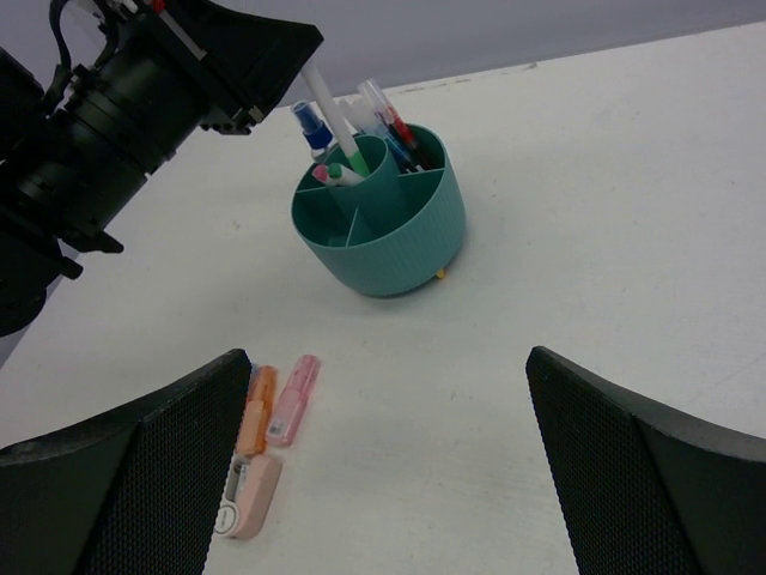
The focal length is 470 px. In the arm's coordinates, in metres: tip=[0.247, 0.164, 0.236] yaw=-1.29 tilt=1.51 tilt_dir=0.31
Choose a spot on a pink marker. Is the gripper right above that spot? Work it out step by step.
Pink marker: at (291, 406)
Going straight down, the gripper lands at: (514, 502)
Gap right in the image ≈ -0.179 m
Gap up in the image ≈ 0.090 m
Image right, in the arm's axes = (cos(yaw), sin(yaw)) = (cos(-1.29), sin(-1.29)) = (0.277, -0.961)
Image up, in the arm's axes = (-sin(yaw), cos(yaw)) = (0.961, 0.277)
Move = gap right × image right + gap up × image up = -0.179 × (0.277, -0.961) + 0.090 × (0.961, 0.277) = (0.037, 0.197) m
Target = tip + move = (0.247, 0.164) + (0.037, 0.197) = (0.284, 0.361) m
Distance to move = √(0.037² + 0.197²) = 0.200 m
Lined up (within 0.02 m)? 0.200 ≥ 0.02, so no
